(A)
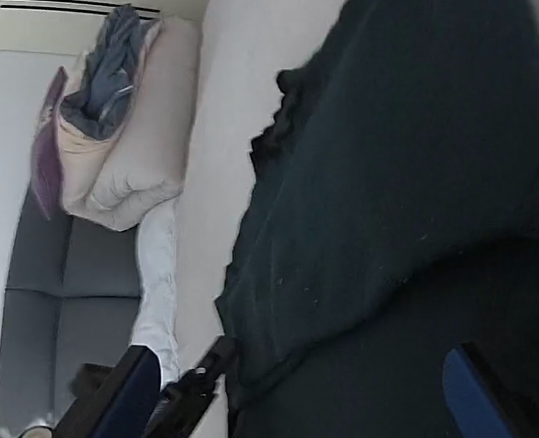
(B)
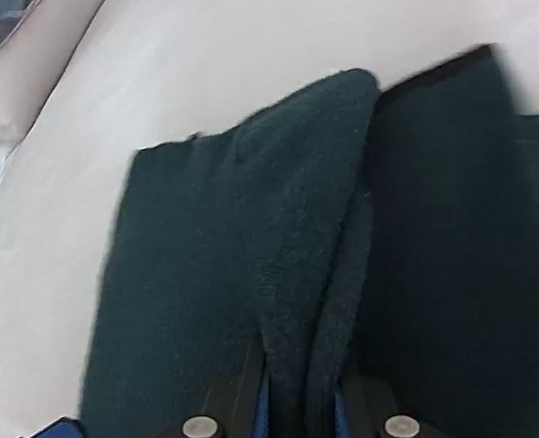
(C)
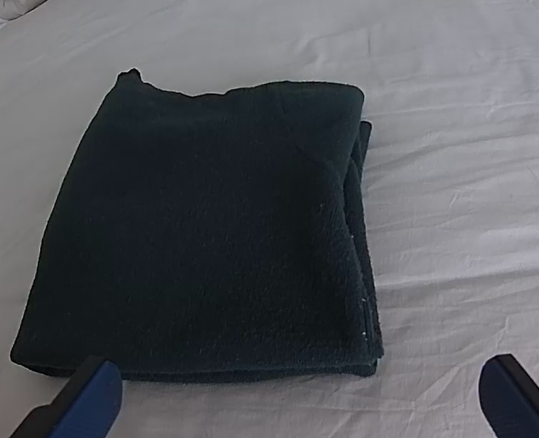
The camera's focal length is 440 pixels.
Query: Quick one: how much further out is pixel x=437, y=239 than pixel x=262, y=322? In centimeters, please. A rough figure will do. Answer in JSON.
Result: {"answer_cm": 4}
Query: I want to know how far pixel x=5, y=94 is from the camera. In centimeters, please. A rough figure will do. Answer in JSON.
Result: {"answer_cm": 66}
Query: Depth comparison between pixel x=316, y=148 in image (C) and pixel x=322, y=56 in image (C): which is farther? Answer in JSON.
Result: {"answer": "pixel x=322, y=56 in image (C)"}
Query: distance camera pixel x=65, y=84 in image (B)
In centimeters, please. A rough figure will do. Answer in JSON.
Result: {"answer_cm": 96}
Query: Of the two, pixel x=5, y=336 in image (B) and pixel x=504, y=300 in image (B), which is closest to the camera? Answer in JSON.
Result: {"answer": "pixel x=504, y=300 in image (B)"}
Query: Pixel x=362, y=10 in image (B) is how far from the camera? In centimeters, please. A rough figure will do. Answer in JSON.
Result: {"answer_cm": 28}
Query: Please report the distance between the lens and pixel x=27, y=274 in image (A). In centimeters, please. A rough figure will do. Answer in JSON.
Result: {"answer_cm": 163}
